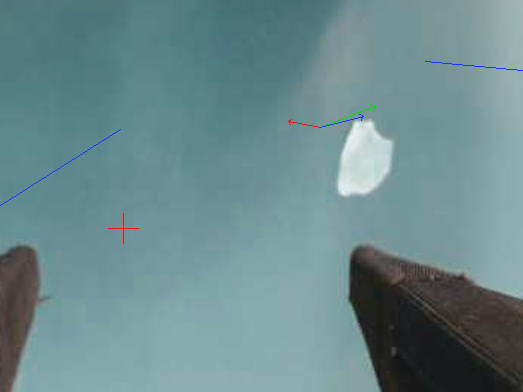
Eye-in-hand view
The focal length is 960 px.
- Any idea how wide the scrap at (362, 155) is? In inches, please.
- 0.5 inches
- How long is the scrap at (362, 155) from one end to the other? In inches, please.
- 0.7 inches
